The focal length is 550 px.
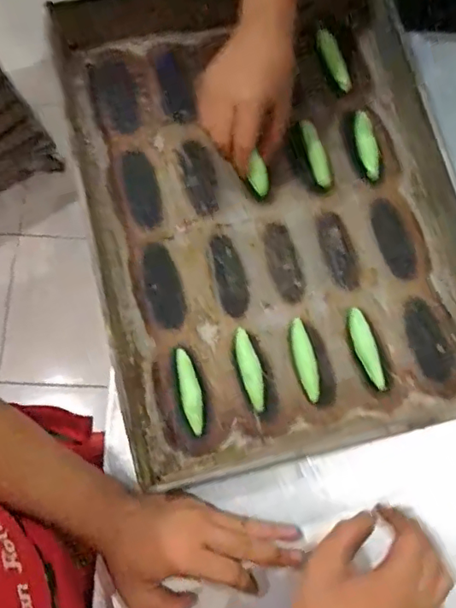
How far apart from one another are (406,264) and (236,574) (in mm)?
348

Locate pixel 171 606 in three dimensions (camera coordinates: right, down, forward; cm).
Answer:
(-4.8, 25.6, 44.6)

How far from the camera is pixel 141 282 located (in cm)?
57.3

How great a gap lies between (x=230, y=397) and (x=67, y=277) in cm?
108.7

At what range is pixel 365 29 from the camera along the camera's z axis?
2.018 feet

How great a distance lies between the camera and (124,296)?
573 mm

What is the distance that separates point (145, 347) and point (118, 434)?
0.292 feet

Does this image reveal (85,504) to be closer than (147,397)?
Yes

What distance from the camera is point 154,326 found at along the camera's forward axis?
1.838 ft

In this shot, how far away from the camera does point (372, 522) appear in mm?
410

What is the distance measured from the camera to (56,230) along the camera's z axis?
1.471 m

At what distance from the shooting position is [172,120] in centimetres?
61.2

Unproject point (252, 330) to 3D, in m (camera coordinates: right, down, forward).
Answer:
(0.025, 0.029, 0.554)

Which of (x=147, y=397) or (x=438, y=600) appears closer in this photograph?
(x=438, y=600)

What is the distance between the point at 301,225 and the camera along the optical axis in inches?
23.39

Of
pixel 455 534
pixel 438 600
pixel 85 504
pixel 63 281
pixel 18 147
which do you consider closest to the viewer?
pixel 438 600

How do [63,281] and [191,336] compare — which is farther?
[63,281]

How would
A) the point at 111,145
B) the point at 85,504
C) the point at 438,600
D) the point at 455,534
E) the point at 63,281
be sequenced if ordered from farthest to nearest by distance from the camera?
the point at 63,281, the point at 111,145, the point at 455,534, the point at 85,504, the point at 438,600

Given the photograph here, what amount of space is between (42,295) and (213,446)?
1117 mm

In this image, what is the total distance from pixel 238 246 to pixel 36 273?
1.050 meters

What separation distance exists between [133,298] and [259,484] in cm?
22.4

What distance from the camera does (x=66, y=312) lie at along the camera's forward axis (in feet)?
5.066

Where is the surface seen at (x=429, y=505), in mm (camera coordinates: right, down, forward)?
(196, 196, 512)
